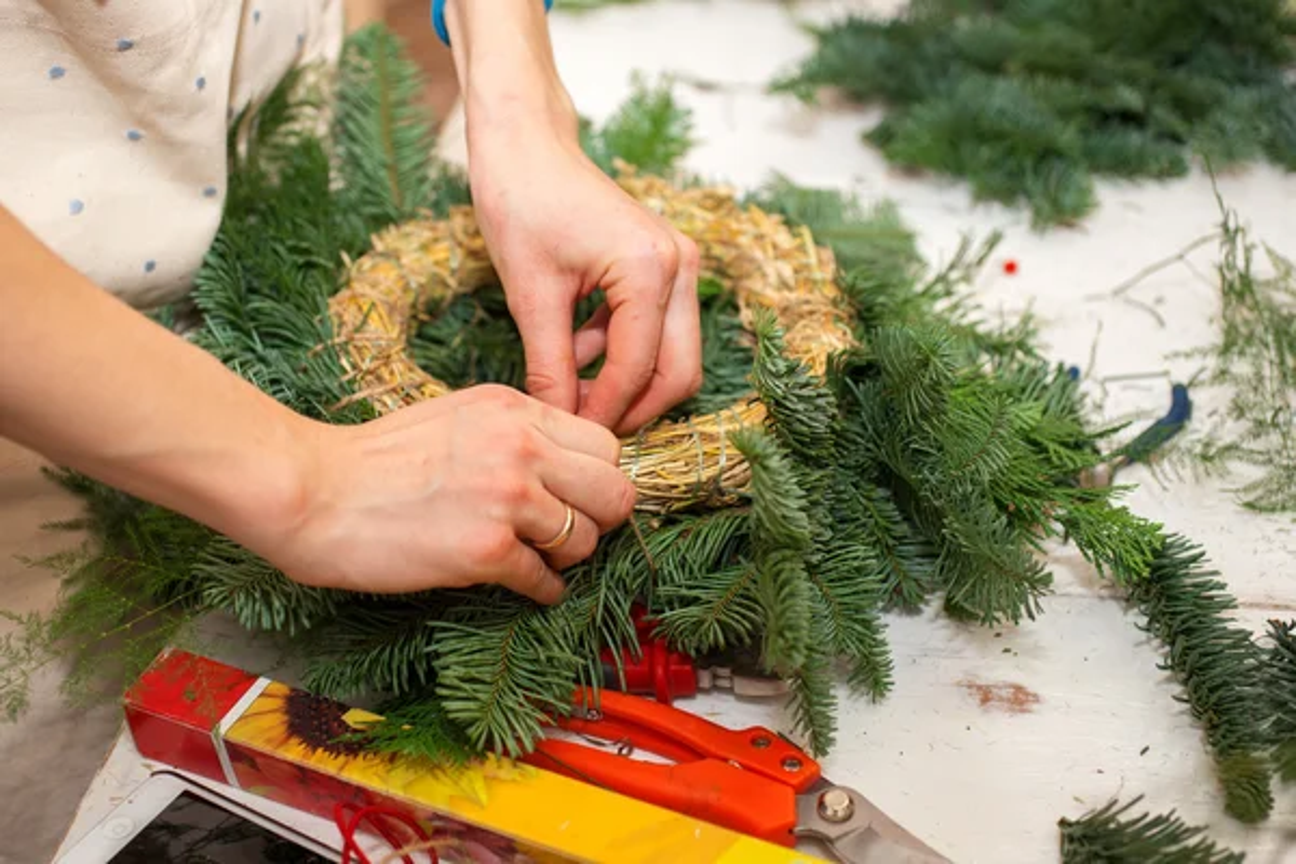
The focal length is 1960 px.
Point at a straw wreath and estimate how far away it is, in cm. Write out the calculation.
Position in the image: (722, 255)
Edges: (329, 307), (852, 338)
Size in pixels = sqrt((852 - 329)**2 + (338 - 307)**2) = 524 px
Physical size ~ 26.2 cm
Depth = focal length * physical size / size in pixels = 1960 * 26.2 / 524 = 98.0 cm
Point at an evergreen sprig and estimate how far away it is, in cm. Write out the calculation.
Position in the image: (1212, 670)
Edges: (1165, 538), (1264, 817)
Size in pixels = sqrt((1264 - 1165)**2 + (817 - 538)**2) = 296 px
Physical size ~ 12.7 cm
Depth = focal length * physical size / size in pixels = 1960 * 12.7 / 296 = 84.1 cm
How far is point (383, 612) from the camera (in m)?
0.854
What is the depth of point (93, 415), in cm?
70.9
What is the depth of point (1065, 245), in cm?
118.1
